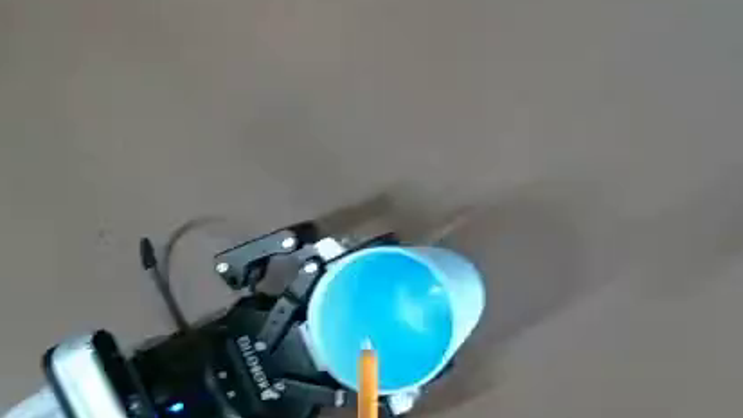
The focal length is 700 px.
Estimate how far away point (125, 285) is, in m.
0.517
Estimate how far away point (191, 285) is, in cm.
49.5
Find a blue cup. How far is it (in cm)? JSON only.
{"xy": [409, 299], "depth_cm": 34.2}
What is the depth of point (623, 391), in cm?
39.5
